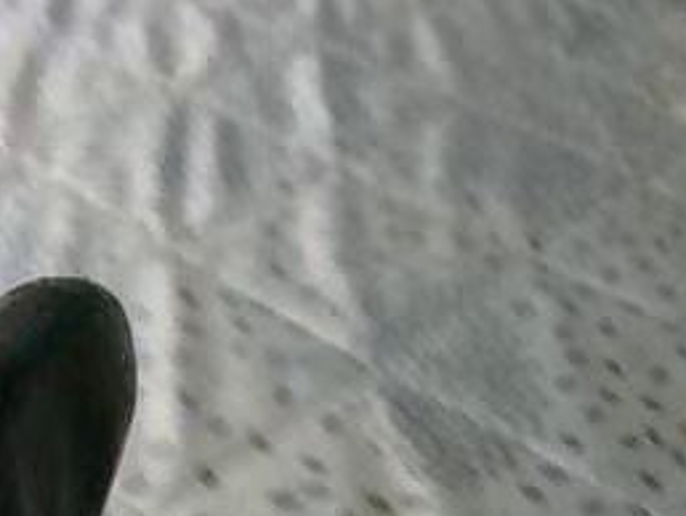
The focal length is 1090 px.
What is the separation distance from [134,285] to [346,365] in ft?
0.286

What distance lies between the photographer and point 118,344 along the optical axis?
0.103 meters

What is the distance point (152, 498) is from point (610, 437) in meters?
0.148

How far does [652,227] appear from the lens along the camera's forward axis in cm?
46.7

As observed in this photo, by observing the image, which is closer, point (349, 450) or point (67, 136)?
point (349, 450)

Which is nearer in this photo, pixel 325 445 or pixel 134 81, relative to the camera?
pixel 325 445

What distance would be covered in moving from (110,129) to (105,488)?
0.414m

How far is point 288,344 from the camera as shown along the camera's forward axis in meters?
0.379

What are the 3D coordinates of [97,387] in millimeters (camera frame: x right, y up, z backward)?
(-22, -11, -96)

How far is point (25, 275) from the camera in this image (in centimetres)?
40.0

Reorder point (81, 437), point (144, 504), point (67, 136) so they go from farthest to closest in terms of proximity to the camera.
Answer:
1. point (67, 136)
2. point (144, 504)
3. point (81, 437)

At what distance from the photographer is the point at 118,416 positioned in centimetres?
10.3

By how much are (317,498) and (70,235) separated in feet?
0.536

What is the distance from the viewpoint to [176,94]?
1.741 feet

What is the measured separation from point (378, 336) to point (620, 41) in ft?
1.087

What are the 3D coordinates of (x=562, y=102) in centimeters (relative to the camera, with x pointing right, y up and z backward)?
(11.5, 8.1, -56.0)

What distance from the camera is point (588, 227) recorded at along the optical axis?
1.514ft

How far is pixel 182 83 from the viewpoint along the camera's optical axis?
0.539 metres

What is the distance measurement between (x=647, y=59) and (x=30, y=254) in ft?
1.231

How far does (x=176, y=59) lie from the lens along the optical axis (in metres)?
0.562

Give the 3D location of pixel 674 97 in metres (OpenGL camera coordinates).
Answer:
(0.180, 0.087, -0.580)

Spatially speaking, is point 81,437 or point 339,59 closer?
point 81,437

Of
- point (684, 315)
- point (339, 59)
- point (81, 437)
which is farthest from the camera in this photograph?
point (339, 59)
